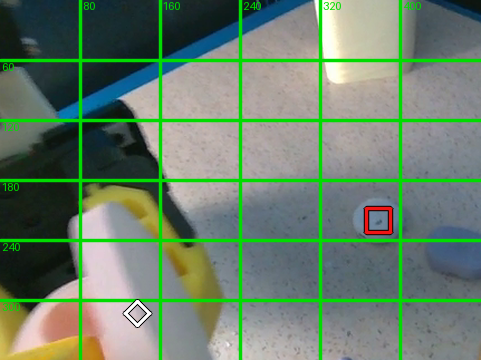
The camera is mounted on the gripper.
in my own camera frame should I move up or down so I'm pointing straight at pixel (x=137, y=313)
Up.
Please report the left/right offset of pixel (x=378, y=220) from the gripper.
Right: 0.089 m.
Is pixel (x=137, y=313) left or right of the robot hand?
Left.
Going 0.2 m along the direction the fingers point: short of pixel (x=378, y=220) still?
Yes.
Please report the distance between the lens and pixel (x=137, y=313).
About 0.084 m.
